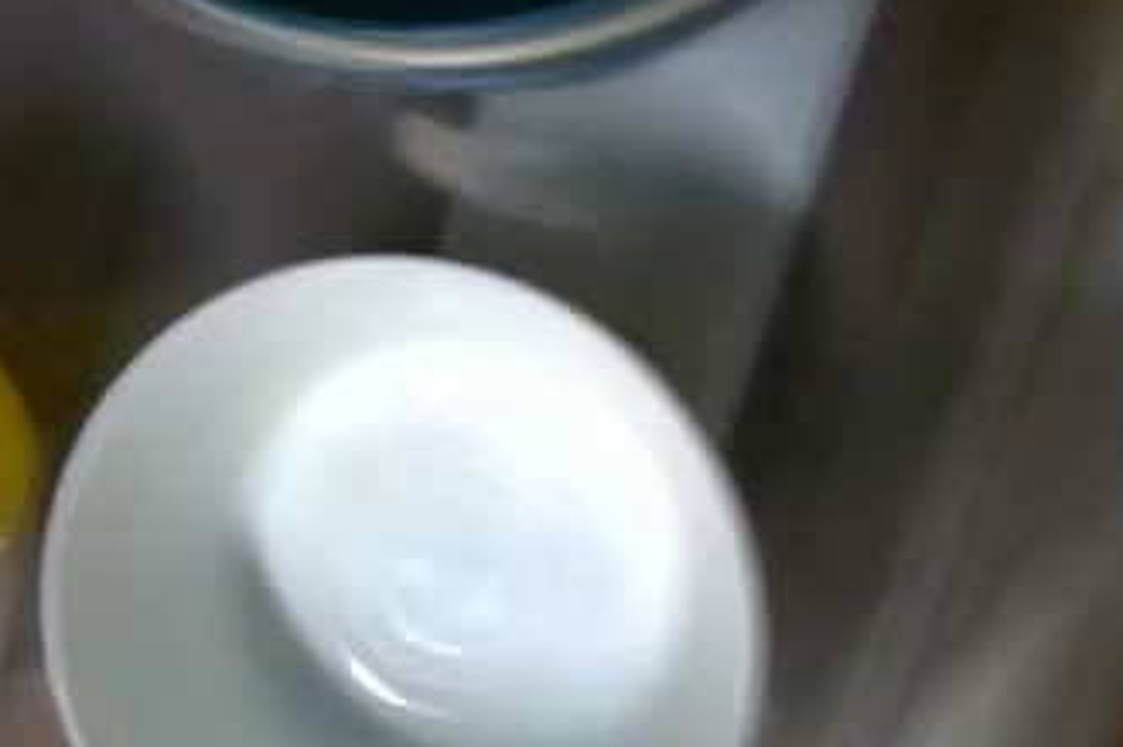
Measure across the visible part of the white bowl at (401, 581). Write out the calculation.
Physical size ≈ 12.3 cm
Edge pixels: (61, 481), (750, 733)
Size in pixels = √((750 - 61)² + (733 - 481)²) = 734 px
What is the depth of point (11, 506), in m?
0.247
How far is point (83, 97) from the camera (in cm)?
24.8
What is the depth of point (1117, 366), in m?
0.233
